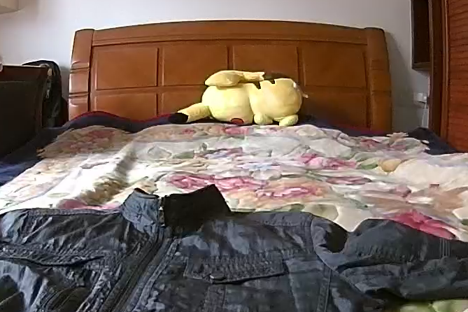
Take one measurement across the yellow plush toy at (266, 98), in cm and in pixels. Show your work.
Actual size ~ 37.0 cm
Opposite edges: (203, 95), (301, 100)
Size in the image = sqrt((301 - 203)**2 + (100 - 95)**2) = 98 px
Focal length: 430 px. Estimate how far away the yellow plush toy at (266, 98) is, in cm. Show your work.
Depth = focal length * actual size / size in the image = 430 * 37.0 / 98 = 162.3 cm
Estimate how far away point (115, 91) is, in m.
1.782
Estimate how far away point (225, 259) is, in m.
0.505
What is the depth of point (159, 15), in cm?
178.7
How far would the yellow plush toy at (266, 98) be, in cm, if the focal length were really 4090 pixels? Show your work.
Depth = focal length * actual size / size in the image = 4090 * 37.0 / 98 = 1544.2 cm
